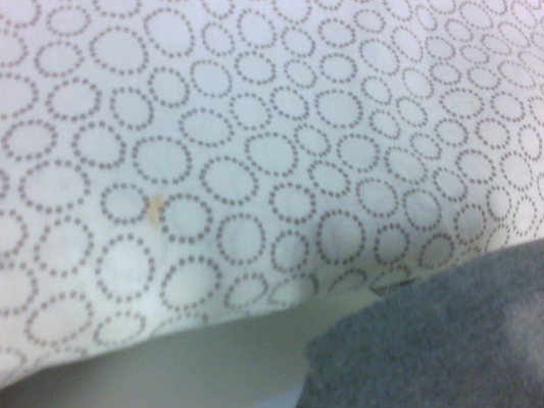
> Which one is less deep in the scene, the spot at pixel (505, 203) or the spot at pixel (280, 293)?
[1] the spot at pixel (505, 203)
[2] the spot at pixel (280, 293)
[2] the spot at pixel (280, 293)
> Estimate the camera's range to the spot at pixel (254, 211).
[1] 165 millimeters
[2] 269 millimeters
[1] 165 millimeters
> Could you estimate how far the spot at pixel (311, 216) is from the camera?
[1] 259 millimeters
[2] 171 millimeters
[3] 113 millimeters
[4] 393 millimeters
[2] 171 millimeters
